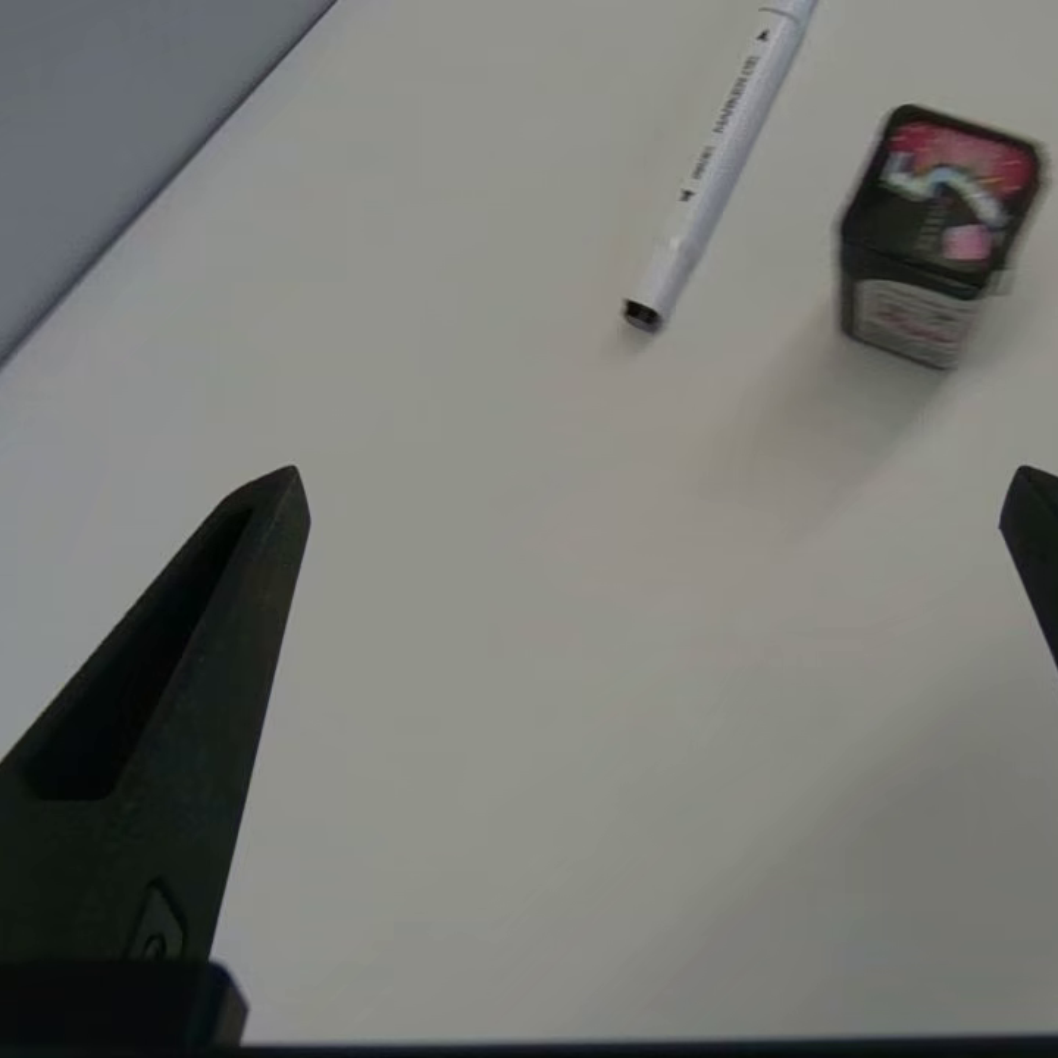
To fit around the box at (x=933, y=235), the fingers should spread 0.044 m.
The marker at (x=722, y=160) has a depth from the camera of 0.334 m.
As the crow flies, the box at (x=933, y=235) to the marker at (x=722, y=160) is 0.119 m.
